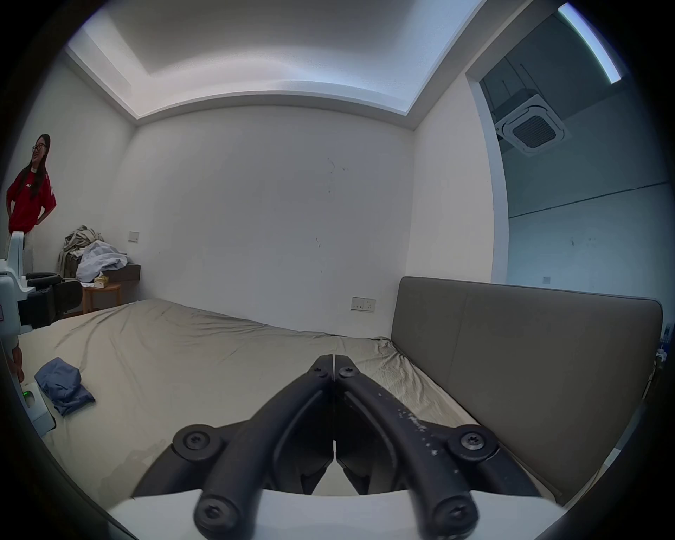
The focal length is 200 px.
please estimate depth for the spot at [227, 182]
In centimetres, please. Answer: about 131.0 centimetres
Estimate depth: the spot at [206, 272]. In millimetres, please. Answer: about 1296 millimetres
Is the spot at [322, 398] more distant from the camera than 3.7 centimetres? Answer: yes
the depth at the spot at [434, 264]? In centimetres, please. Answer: about 107.9 centimetres
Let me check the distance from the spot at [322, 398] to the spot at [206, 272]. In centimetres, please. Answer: about 156.4 centimetres
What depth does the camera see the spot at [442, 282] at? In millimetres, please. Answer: about 888 millimetres
